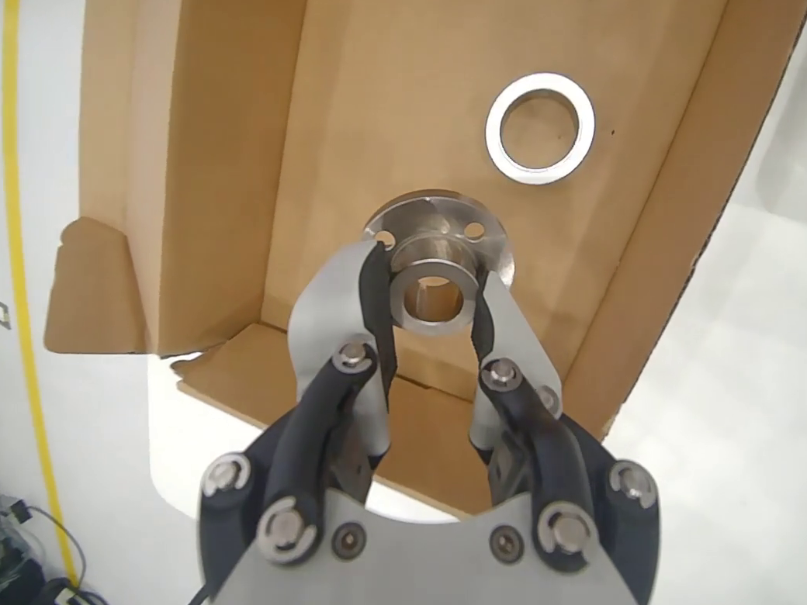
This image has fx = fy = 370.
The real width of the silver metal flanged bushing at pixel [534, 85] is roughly 49 mm.
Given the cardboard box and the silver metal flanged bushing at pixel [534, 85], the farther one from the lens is the cardboard box.
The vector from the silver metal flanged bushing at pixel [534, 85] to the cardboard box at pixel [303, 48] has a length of 132 mm.
